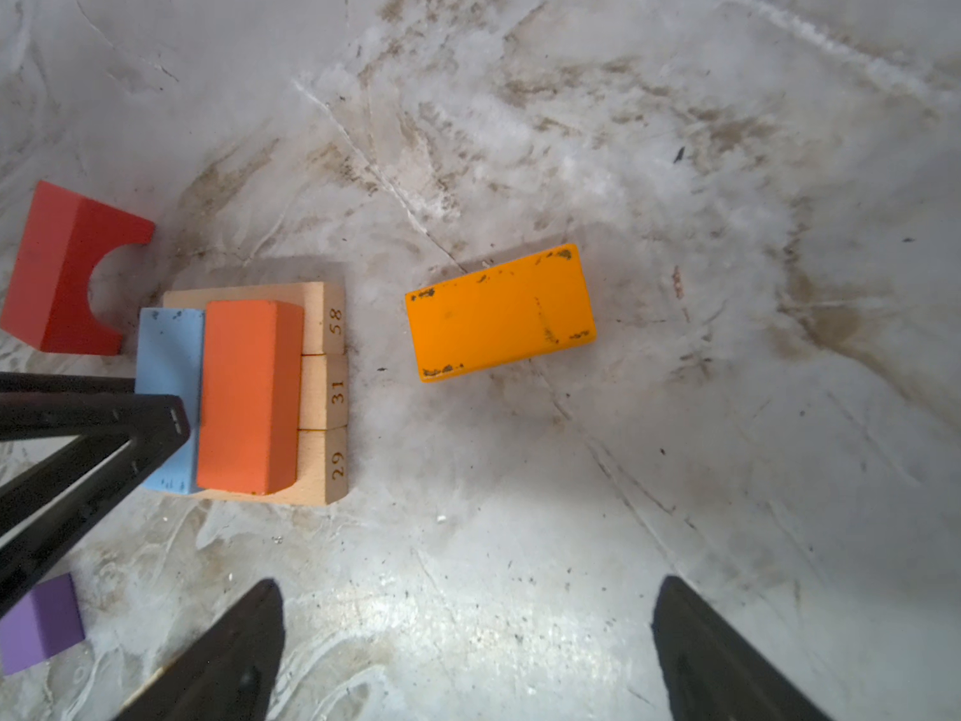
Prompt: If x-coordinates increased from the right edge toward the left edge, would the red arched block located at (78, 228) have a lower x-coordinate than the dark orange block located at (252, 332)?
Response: no

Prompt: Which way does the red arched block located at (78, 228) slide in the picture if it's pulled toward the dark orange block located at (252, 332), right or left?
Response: right

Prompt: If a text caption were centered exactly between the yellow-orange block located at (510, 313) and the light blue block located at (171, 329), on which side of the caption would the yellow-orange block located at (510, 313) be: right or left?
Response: right

